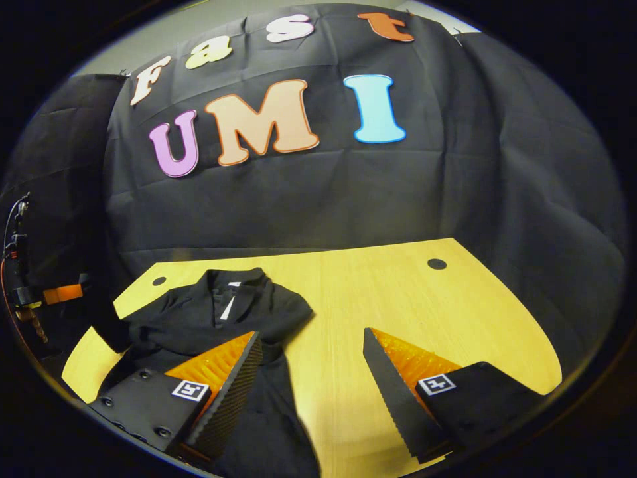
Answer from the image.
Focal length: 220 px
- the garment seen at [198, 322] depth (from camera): 0.381 metres
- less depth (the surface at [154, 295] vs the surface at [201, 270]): The surface at [154, 295]
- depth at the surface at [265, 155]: 0.668 metres
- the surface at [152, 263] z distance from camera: 0.890 metres
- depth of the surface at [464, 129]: 0.524 metres
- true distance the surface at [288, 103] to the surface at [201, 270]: 0.678 metres
